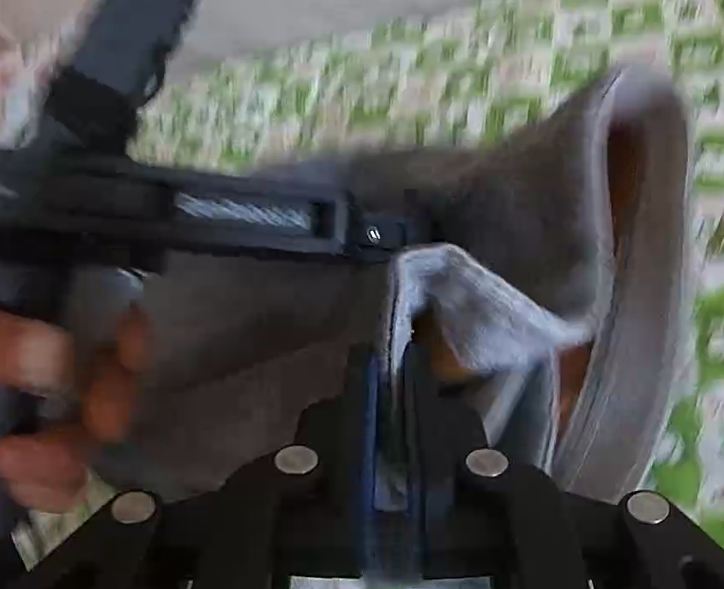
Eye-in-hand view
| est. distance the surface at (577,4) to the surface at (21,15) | 0.879 meters |
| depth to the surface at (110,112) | 0.113 meters |
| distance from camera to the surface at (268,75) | 0.496 meters |
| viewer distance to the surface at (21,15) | 0.678 meters |
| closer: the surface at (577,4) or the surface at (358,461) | the surface at (358,461) |
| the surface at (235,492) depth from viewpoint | 0.077 meters |
